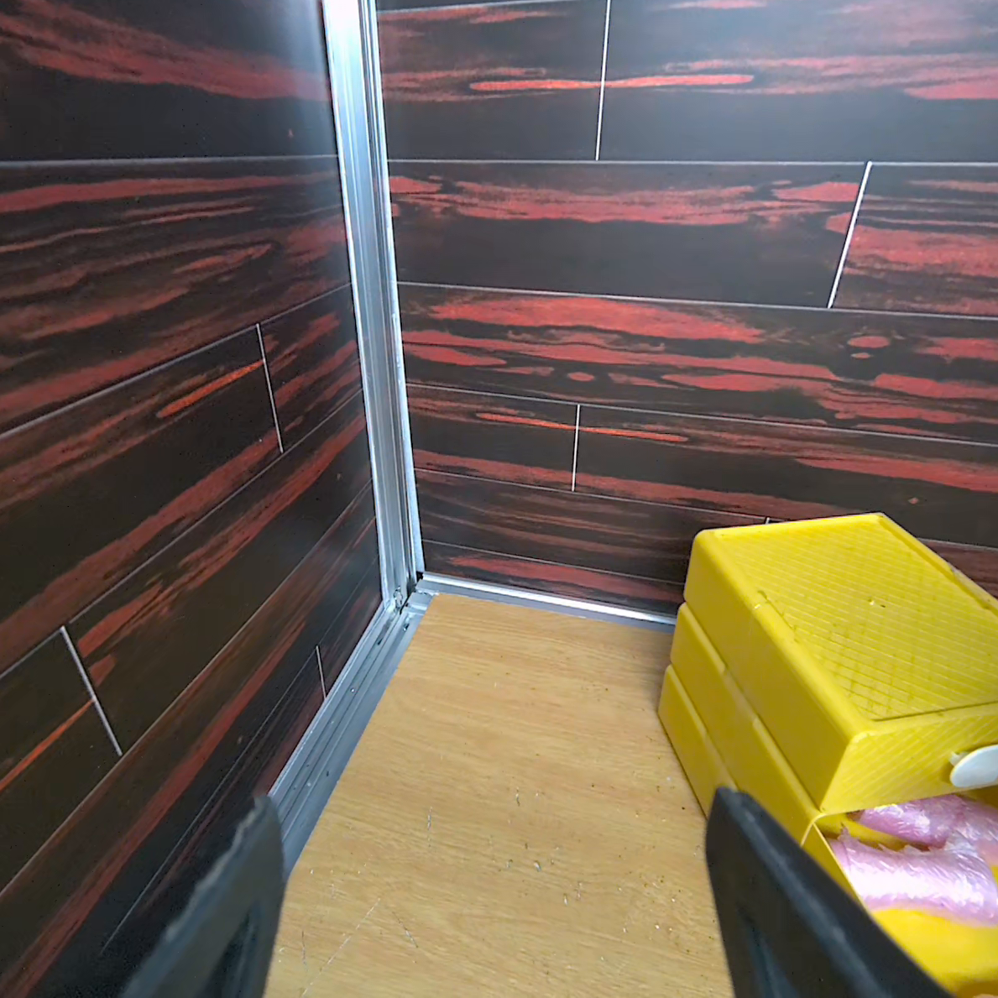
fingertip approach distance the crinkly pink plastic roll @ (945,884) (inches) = 6.0
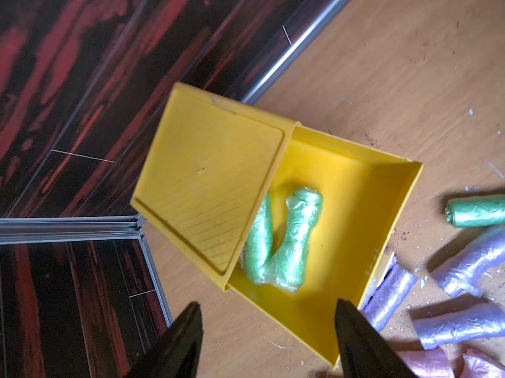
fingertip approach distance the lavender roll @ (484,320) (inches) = 4.5
